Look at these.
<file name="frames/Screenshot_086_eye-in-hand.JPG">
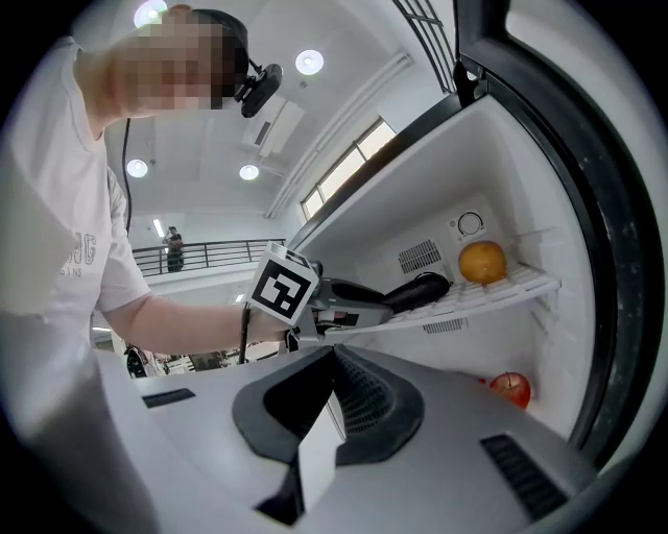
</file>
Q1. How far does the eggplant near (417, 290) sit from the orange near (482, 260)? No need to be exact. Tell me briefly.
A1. Looks like 10 cm.

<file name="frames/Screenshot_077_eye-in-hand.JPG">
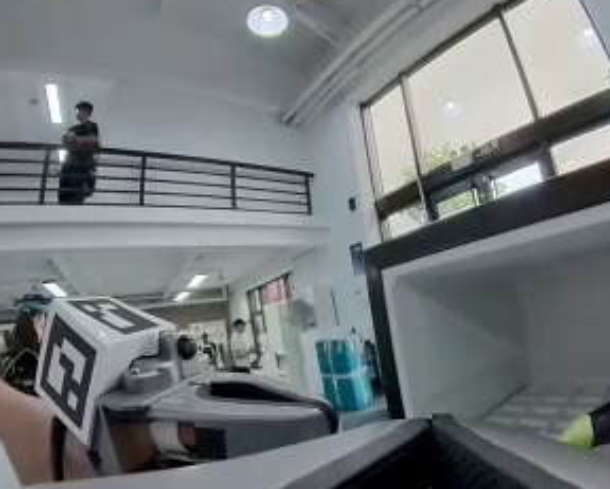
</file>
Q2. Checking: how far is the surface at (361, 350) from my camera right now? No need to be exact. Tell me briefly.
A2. It's 370 cm away.

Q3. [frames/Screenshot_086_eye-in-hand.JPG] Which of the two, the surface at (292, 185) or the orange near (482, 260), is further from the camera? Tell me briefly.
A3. That would be the surface at (292, 185).

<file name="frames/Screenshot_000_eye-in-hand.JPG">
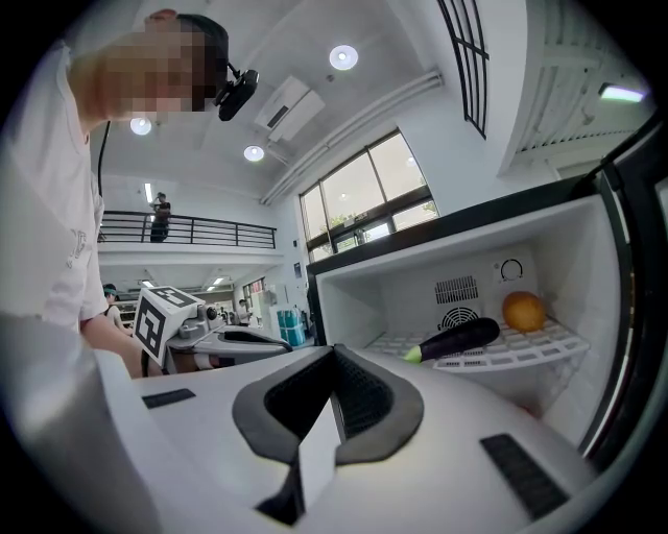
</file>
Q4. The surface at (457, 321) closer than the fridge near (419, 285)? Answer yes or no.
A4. Yes.

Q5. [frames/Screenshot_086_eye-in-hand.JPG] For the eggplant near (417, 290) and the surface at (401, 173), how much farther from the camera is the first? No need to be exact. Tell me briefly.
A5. Depth difference is 7 cm.

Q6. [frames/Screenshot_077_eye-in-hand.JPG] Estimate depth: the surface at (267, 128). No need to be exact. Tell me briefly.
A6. It's about 540 cm away.

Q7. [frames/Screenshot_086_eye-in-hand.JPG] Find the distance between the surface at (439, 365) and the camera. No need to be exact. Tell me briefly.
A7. I'd estimate 29 cm.

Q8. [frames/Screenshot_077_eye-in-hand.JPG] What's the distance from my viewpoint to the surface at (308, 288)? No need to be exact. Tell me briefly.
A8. That's 537 cm.

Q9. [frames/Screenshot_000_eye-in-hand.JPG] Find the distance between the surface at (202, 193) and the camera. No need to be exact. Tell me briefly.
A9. The camera is 337 cm from the surface at (202, 193).

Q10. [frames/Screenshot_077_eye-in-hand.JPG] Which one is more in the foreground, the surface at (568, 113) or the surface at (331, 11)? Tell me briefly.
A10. The surface at (568, 113) is closest.

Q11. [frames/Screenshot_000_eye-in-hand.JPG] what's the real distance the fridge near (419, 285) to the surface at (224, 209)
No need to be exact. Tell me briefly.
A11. Around 518 cm.

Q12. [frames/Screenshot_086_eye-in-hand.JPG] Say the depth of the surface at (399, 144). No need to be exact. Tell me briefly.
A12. Roughly 12 cm.

